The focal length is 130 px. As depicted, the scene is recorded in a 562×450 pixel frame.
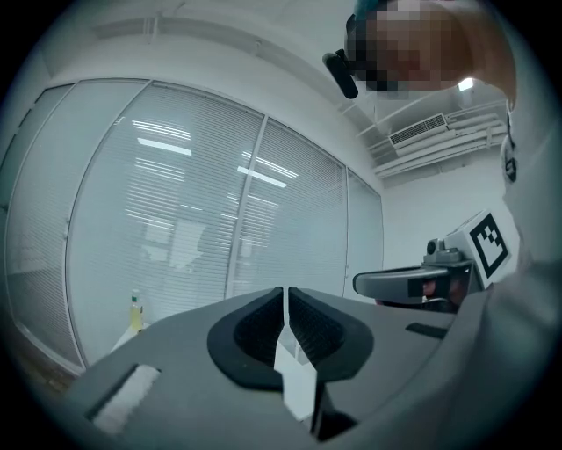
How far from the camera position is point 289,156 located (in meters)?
1.047

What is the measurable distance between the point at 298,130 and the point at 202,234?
1.201 metres

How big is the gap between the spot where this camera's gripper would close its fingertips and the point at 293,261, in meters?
0.864

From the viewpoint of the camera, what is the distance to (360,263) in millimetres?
1378

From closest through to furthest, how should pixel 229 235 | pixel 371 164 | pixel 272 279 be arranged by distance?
pixel 229 235 → pixel 272 279 → pixel 371 164

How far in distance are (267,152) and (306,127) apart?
669mm

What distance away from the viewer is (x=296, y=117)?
1.157 metres

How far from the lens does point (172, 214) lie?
595mm

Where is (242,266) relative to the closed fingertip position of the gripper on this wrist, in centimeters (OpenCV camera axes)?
(-24.5, 20.3, 65.2)

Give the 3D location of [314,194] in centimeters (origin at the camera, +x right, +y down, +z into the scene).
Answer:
(28.7, -26.2, 113.1)

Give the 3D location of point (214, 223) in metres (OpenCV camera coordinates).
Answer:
(-0.387, -0.004, 0.712)

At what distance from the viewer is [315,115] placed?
1332 mm

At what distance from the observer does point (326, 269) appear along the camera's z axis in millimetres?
1093

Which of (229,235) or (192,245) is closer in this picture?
(192,245)

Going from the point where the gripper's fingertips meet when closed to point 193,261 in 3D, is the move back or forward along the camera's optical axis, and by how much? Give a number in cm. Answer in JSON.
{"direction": "forward", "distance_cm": 52.0}

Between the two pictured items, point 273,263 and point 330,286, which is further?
point 330,286

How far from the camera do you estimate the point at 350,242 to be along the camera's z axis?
4.304 ft

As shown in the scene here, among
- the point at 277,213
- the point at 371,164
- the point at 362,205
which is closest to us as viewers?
the point at 277,213

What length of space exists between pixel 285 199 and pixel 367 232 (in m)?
1.256

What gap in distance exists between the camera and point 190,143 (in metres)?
0.662

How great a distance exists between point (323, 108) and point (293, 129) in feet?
3.170

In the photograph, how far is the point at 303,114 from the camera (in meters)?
1.219

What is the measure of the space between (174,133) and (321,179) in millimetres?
1236

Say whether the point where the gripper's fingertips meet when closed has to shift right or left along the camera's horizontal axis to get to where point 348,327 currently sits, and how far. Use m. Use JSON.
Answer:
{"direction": "right", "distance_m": 0.025}

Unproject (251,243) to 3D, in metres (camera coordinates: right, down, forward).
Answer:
(-0.190, 0.122, 0.808)

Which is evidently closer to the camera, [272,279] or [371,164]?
[272,279]

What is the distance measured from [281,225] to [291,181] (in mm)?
371
